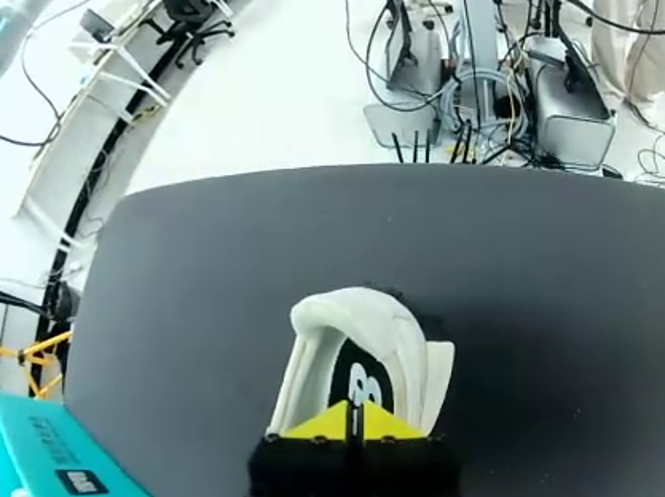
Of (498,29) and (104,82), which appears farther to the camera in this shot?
(104,82)

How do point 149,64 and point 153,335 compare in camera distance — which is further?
point 149,64

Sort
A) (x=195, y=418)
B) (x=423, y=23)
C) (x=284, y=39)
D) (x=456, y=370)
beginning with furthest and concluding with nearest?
(x=284, y=39), (x=423, y=23), (x=195, y=418), (x=456, y=370)

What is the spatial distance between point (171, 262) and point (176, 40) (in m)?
3.28

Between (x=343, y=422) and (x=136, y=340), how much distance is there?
0.38m

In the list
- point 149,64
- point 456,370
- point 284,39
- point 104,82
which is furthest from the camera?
point 149,64

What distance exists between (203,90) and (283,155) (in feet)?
4.43

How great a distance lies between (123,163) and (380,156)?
230.3 centimetres

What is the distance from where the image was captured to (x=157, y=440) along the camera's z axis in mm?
297

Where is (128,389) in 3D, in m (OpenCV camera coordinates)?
(-0.265, 0.171, 0.344)

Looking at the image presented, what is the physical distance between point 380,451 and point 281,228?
0.28 meters

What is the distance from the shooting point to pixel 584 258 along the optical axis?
0.21 m

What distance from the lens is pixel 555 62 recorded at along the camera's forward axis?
29.67 inches

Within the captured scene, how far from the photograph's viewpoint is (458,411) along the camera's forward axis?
203mm

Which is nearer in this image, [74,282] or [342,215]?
[342,215]

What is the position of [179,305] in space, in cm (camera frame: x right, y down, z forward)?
(-17.6, 6.1, 35.4)

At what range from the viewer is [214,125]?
1961mm

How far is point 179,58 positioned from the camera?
9.222 feet

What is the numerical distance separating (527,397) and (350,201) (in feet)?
0.74

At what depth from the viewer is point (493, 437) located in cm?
18.6

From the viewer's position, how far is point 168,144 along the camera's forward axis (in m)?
2.15

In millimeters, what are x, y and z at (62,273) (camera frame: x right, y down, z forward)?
(-2397, 137, 2270)

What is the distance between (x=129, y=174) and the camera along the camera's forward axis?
2.25m
